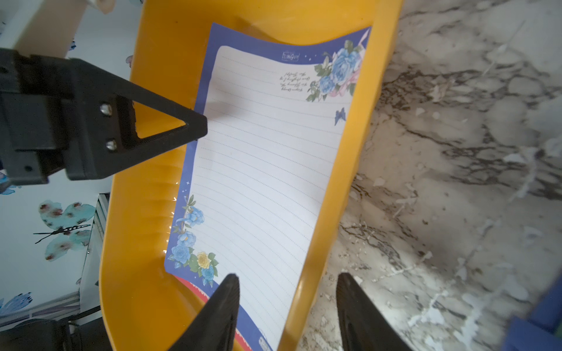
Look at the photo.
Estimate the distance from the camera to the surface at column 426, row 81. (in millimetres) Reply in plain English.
Estimated at 122 millimeters.
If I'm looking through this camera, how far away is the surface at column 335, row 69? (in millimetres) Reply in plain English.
Somewhere near 138 millimeters.
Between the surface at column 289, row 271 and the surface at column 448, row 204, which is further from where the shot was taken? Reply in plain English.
The surface at column 289, row 271 is further.
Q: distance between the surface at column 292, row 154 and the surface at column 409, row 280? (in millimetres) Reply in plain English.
About 108 millimeters, straight-line.
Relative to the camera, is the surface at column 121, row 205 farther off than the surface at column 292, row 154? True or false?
true
